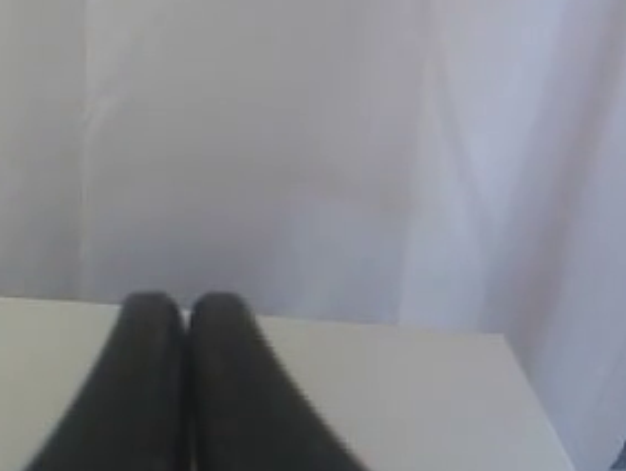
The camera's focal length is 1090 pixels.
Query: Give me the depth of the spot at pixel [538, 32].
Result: I'd say 77.4 cm.
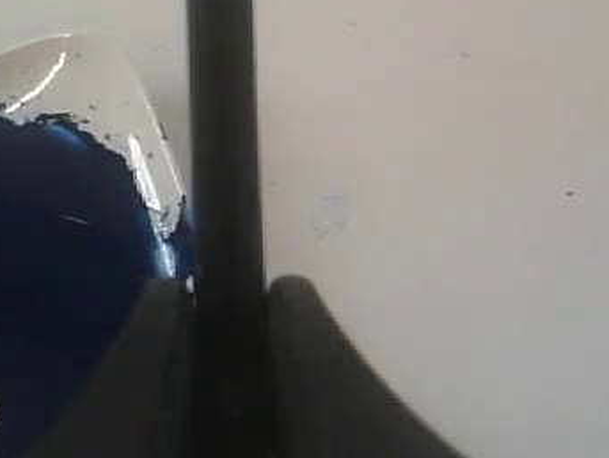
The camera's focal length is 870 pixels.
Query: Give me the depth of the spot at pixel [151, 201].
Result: I'd say 33.4 cm.
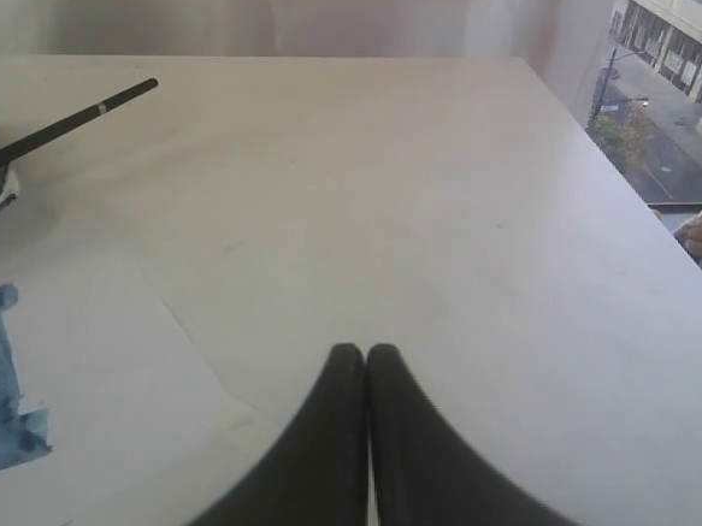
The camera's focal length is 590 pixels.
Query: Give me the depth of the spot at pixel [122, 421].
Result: I'd say 29.3 cm.
